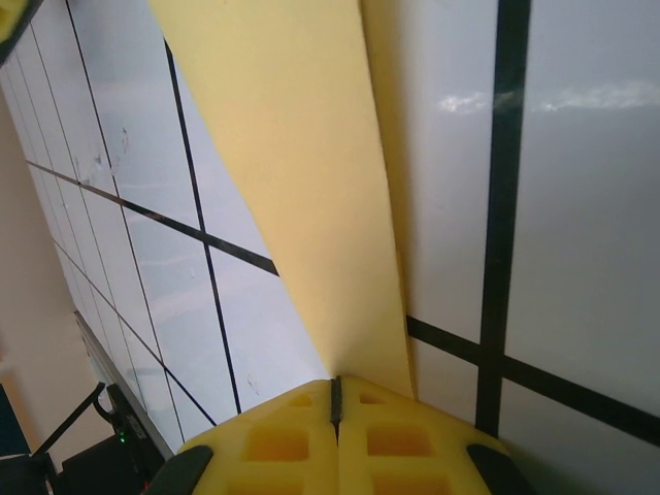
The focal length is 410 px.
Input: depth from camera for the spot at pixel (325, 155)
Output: 0.071 metres
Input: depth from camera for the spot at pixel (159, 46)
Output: 0.118 metres
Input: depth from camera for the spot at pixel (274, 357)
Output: 0.121 metres
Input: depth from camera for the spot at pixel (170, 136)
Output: 0.131 metres
